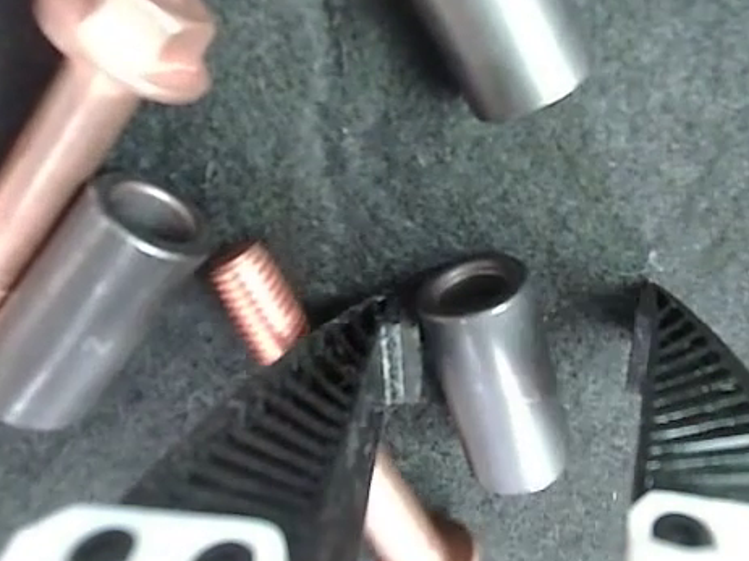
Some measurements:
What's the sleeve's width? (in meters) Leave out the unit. 0.020
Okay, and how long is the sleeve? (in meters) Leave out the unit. 0.044
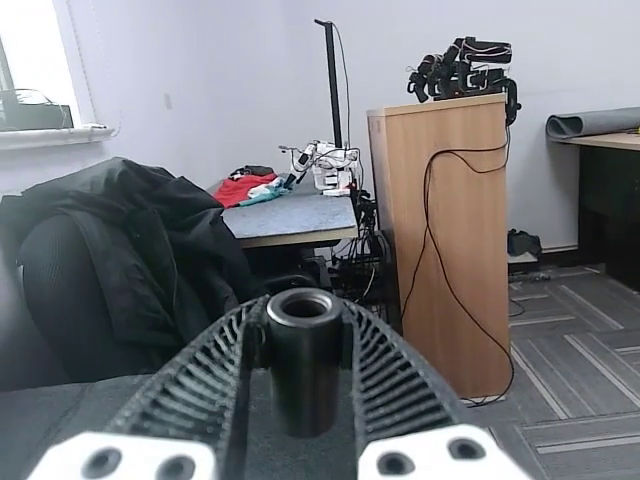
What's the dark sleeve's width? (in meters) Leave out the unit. 0.020
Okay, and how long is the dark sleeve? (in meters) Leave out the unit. 0.043
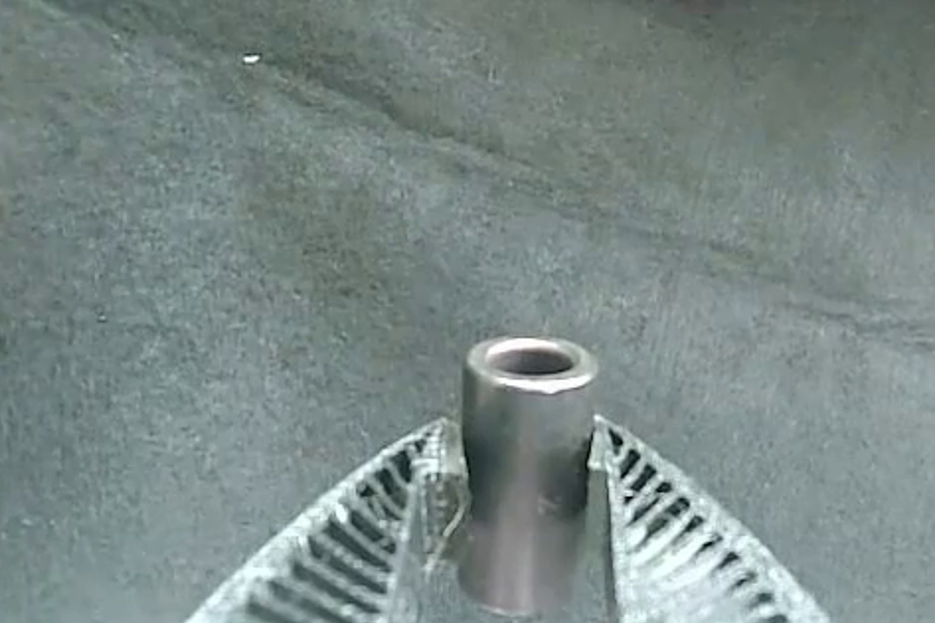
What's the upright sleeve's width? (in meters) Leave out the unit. 0.016
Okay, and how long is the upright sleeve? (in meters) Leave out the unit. 0.039
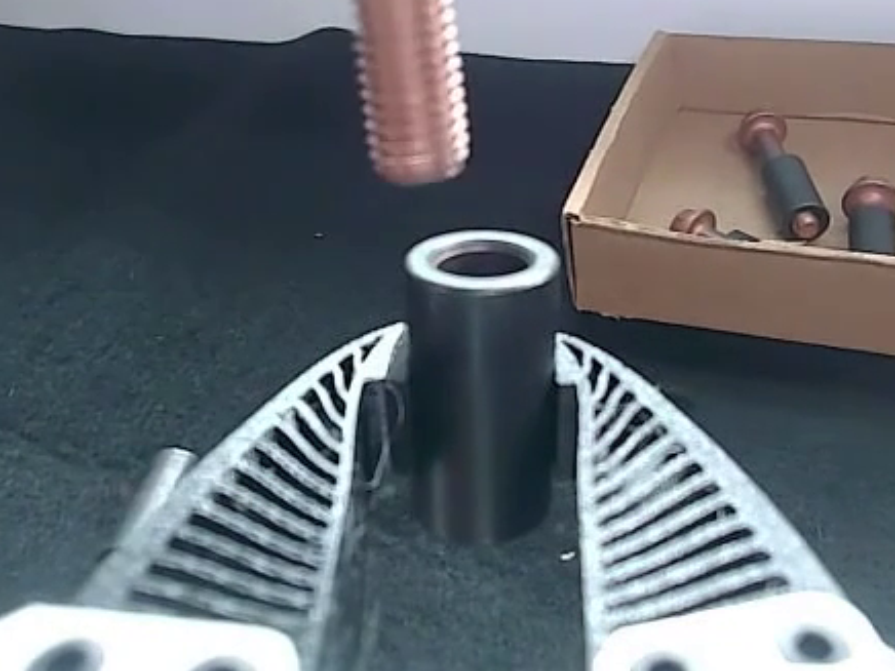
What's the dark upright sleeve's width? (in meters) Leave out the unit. 0.019
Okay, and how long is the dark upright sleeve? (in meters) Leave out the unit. 0.041
